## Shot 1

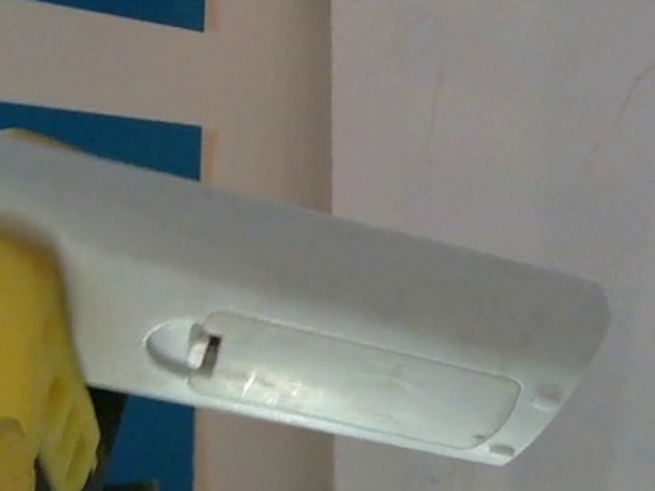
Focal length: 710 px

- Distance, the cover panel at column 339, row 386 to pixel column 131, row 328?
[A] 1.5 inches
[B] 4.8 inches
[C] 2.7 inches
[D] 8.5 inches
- [A] 1.5 inches
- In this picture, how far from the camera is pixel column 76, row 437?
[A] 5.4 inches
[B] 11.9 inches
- [A] 5.4 inches
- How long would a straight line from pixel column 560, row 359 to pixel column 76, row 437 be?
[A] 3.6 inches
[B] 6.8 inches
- [A] 3.6 inches
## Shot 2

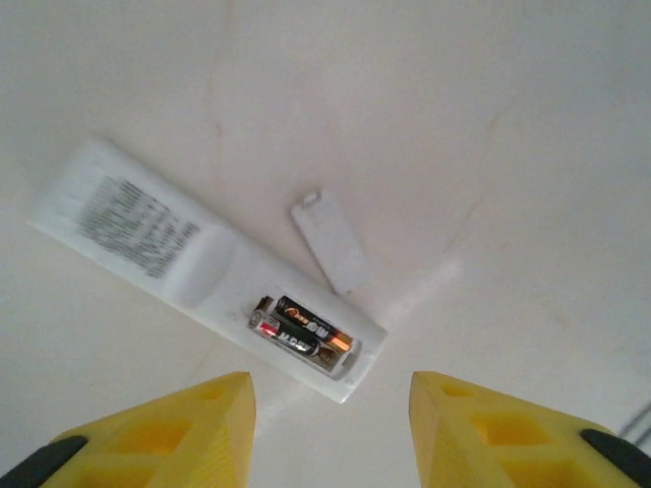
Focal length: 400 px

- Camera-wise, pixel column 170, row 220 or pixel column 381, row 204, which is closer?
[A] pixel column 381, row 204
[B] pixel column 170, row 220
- [B] pixel column 170, row 220
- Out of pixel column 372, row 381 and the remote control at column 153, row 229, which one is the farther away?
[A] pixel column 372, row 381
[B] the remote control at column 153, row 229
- [A] pixel column 372, row 381
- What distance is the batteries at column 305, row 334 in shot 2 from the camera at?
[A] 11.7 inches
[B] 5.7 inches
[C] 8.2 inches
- [C] 8.2 inches
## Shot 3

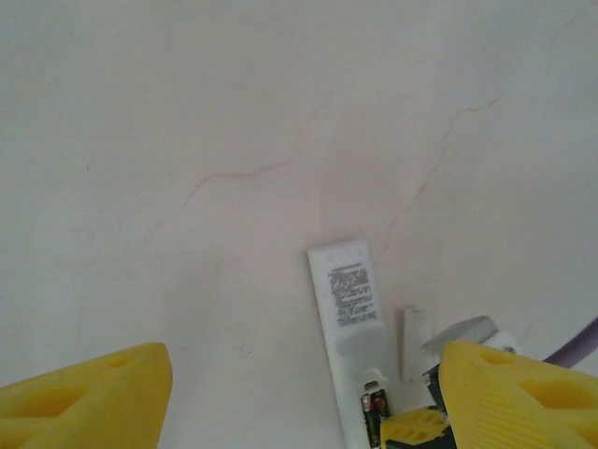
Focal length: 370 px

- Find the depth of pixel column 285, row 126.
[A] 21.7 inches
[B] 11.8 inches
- [B] 11.8 inches
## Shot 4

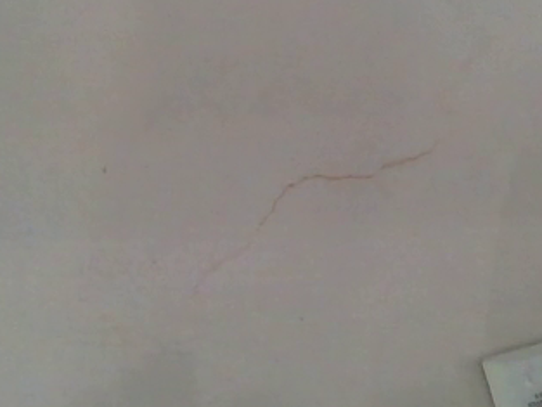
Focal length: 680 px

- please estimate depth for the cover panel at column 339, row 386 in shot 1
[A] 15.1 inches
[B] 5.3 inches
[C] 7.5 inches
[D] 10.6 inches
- [B] 5.3 inches
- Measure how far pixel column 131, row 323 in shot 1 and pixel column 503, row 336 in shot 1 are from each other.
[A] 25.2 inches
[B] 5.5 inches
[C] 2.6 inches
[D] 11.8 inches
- [C] 2.6 inches
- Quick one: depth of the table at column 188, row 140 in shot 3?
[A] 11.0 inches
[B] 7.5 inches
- [A] 11.0 inches
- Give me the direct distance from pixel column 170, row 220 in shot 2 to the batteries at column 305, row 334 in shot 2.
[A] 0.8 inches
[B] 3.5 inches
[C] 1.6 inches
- [B] 3.5 inches
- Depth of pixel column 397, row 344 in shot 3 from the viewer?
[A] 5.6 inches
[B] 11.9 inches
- [B] 11.9 inches
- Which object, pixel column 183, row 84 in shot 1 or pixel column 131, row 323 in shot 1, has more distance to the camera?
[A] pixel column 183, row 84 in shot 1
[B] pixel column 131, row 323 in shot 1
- [A] pixel column 183, row 84 in shot 1
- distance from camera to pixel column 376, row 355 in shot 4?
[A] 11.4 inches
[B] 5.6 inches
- [A] 11.4 inches
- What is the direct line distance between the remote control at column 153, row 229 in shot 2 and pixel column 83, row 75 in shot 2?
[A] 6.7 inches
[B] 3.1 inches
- [B] 3.1 inches
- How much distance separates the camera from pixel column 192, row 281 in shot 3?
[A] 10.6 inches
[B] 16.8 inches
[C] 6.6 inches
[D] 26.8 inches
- [A] 10.6 inches
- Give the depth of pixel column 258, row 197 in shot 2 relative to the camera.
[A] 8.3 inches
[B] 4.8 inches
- [A] 8.3 inches
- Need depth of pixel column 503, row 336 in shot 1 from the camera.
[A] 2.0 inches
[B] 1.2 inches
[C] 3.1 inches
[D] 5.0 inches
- [D] 5.0 inches
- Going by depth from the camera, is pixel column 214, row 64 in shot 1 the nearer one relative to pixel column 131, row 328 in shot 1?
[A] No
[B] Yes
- [A] No
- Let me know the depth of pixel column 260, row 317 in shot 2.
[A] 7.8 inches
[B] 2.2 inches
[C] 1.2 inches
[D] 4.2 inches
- [A] 7.8 inches
